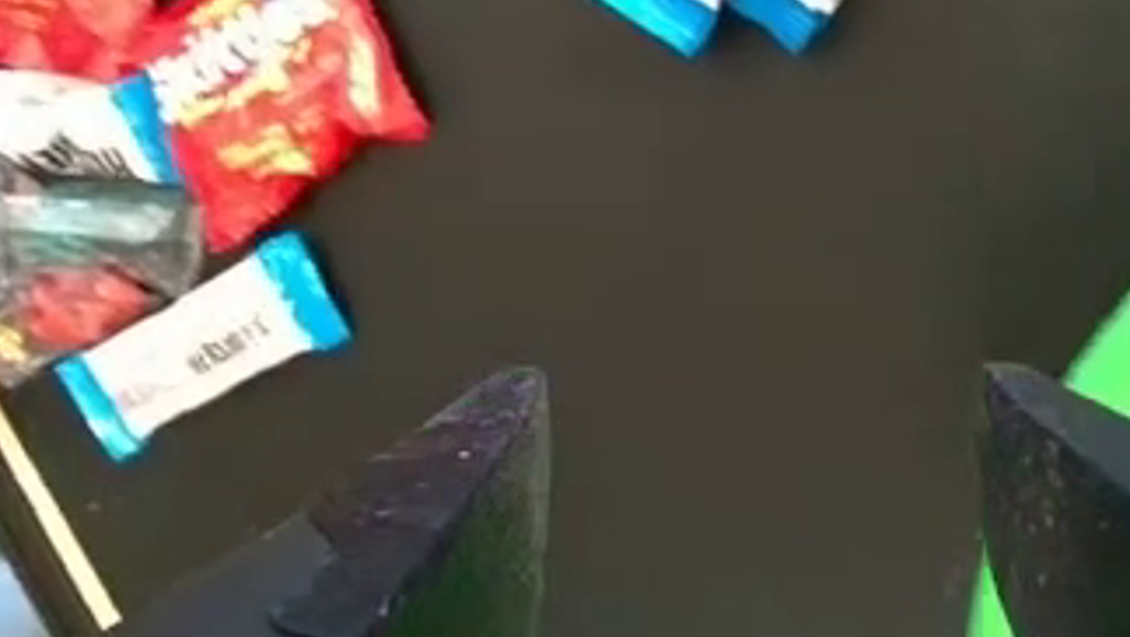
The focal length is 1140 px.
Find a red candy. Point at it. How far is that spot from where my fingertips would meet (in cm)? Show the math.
Where the fingertips would meet: pixel (779, 411), depth: about 10.9 cm
Red candy: pixel (271, 61), depth: about 30.8 cm
Ahead = object depth - fingertip depth = 30.8 - 10.9 = 19.9 cm
Right of the fingertips: about -11.9 cm
Down from the fingertips: about -6.1 cm
Straight-line distance = sqrt(ahead^2 + right^2 + down^2) = sqrt(19.9^2 + (-11.9)^2 + (-6.1)^2) = 24.0 cm
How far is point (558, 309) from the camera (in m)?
0.303
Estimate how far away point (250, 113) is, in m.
0.310
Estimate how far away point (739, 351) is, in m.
0.288
